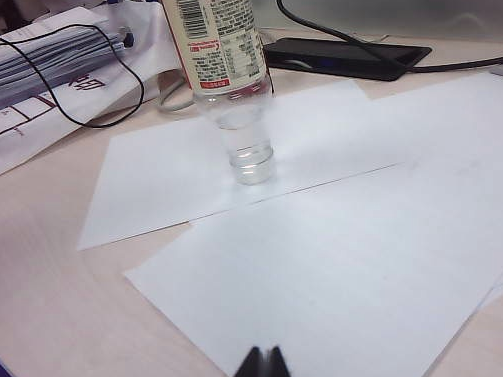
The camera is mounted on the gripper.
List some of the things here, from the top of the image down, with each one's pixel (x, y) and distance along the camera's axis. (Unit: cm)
1. black electronic device: [340, 58]; 59.8 cm
2. white paper sheet: [157, 177]; 44.5 cm

